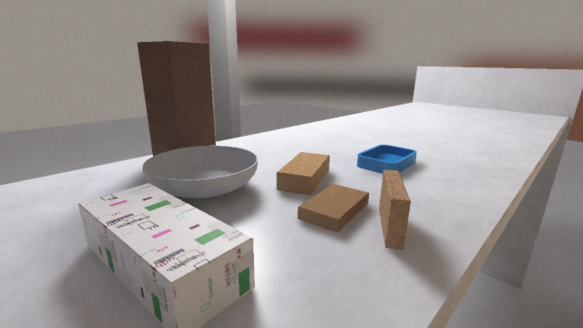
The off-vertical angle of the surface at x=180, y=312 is 0°.
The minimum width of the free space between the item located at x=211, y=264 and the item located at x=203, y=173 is 0.023 m.
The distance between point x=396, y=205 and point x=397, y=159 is 0.274 m.
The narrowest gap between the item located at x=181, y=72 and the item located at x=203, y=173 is 0.019 m.
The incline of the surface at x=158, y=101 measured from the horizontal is 90°.
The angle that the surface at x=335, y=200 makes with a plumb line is 90°.
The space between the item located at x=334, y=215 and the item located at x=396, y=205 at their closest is 0.016 m.
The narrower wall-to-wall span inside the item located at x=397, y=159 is 0.060 m.
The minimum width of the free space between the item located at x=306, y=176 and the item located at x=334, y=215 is 0.020 m.
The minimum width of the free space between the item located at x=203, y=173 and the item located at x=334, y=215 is 0.079 m.
